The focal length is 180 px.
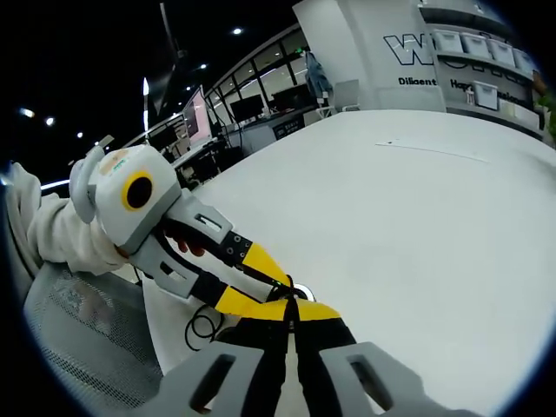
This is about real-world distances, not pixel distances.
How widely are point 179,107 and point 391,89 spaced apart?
5708 millimetres

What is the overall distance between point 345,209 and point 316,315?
172 millimetres

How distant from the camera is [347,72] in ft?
5.636

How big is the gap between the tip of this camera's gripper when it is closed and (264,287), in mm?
59

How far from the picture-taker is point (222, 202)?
390 millimetres

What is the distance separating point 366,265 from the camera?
157mm

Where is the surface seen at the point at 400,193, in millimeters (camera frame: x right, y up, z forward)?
(159, 28, 220)

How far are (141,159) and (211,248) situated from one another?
92mm

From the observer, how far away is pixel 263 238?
0.242 m

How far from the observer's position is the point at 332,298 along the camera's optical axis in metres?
0.143

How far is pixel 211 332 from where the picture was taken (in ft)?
0.473

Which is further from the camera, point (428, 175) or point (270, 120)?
point (270, 120)

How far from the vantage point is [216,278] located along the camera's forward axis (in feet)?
0.410

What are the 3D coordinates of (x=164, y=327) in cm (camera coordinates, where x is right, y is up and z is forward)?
(-15.1, -14.0, 15.7)

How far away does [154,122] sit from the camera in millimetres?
3951

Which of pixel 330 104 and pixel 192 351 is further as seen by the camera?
pixel 330 104

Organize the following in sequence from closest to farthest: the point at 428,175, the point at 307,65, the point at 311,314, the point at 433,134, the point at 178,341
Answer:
1. the point at 311,314
2. the point at 178,341
3. the point at 428,175
4. the point at 433,134
5. the point at 307,65

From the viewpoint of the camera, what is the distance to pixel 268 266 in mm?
140

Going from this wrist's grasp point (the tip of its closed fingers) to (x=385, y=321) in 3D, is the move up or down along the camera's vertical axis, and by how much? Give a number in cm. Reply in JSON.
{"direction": "down", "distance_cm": 2.0}

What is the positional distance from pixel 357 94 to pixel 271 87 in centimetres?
257.8

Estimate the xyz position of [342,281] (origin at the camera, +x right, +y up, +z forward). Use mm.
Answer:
(50, -62, 153)

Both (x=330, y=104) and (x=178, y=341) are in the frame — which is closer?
(x=178, y=341)

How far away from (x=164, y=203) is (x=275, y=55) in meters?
4.315

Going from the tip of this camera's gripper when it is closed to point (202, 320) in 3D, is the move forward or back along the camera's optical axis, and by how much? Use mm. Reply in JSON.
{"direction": "forward", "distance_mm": 34}

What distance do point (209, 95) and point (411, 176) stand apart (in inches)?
244.81

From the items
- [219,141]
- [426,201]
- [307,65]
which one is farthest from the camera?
[307,65]

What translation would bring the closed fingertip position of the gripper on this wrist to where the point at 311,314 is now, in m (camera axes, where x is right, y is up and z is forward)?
(0.009, 0.008, -0.040)
